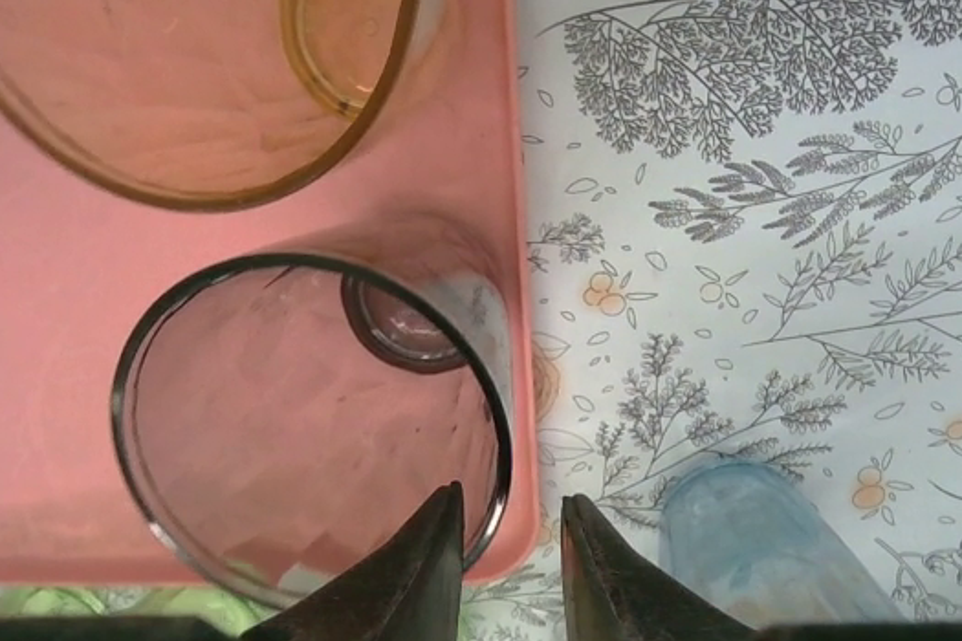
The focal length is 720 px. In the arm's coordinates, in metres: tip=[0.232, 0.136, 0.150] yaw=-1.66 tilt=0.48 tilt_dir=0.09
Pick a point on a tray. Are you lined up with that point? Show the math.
Tray: pixel (54, 262)
Where the gripper would land: (511, 507)
Error right in the picture ≈ -0.195 m
Error up in the picture ≈ 0.022 m
Picture right, in the arm's axes = (cos(yaw), sin(yaw)) = (cos(-1.66), sin(-1.66)) = (-0.089, -0.996)
Picture up, in the arm's axes = (-sin(yaw), cos(yaw)) = (0.996, -0.089)
Move = error right × picture right + error up × picture up = -0.195 × (-0.089, -0.996) + 0.022 × (0.996, -0.089) = (0.039, 0.192) m
Goal = tip + move = (0.232, 0.136) + (0.039, 0.192) = (0.271, 0.328) m
Distance to move = √(0.039² + 0.192²) = 0.196 m
Lined up (within 0.02 m)? 0.196 ≥ 0.02, so no
